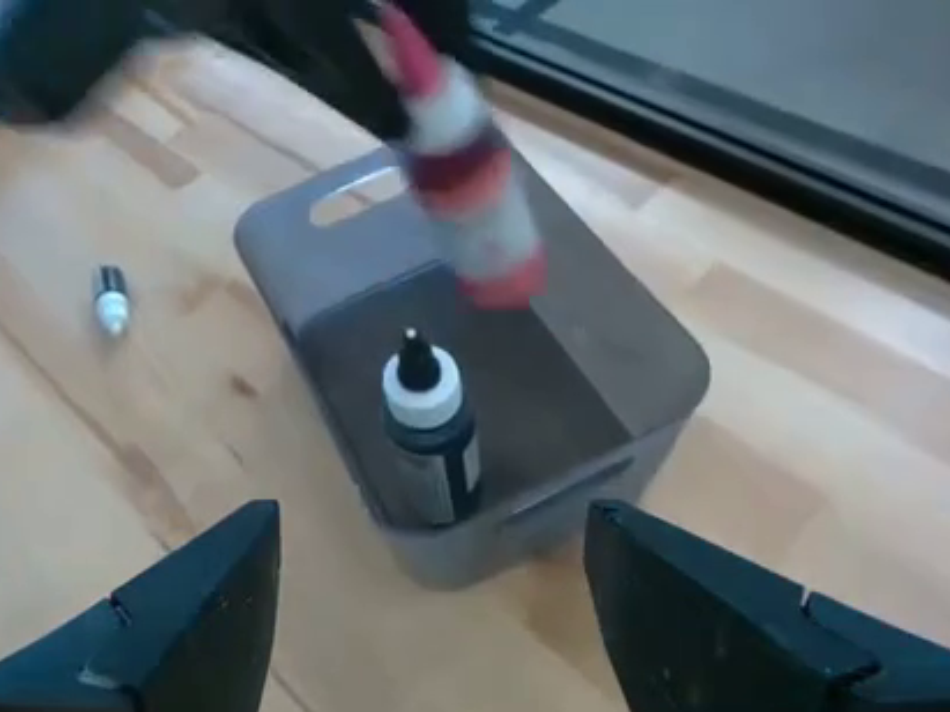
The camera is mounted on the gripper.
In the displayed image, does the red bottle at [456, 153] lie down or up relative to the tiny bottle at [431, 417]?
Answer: up
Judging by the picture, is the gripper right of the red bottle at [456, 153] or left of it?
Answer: left
